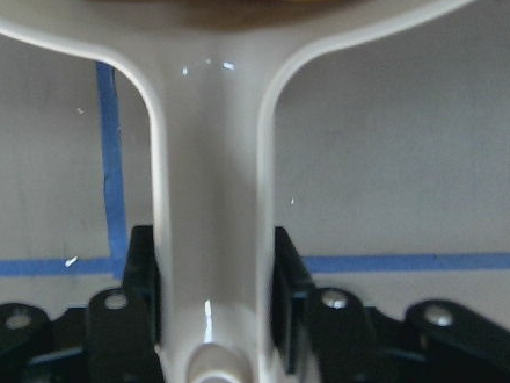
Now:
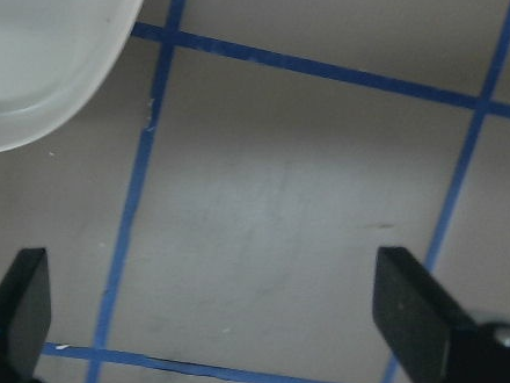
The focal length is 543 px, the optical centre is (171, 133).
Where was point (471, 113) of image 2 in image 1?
out of view
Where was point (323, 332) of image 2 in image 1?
[421, 182]
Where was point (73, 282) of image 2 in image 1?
[45, 161]
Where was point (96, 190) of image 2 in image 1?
hidden
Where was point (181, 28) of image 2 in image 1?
out of view
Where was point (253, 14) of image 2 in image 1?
out of view
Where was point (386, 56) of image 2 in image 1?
out of view
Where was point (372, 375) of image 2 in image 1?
out of view
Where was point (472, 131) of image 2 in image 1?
out of view
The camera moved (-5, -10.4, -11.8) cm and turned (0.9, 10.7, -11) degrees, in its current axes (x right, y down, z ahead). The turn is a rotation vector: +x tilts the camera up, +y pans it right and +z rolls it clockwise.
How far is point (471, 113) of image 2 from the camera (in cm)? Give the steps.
Match in image 1: out of view, so can't triangulate
Depth by eye ≈ 39.9 cm
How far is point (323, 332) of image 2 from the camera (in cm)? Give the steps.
Match in image 1: (421, 182)
Lens distortion: small
Without the rotation = (421, 182) rotated by (-0.9, -10.7, 11) degrees = (294, 222)
Disparity in y = 222 - 332 = -110 px
Pixels from centre = 222 - 133 = 89 px
Depth = (focal length × move down - pixels from centre × move ahead) / disparity = (543 × (-10.4) - 89 × (-11.8)) / (-110) = (-5647.2 - (-1050.2)) / (-110) = -4597 / (-110) = 41.8 cm
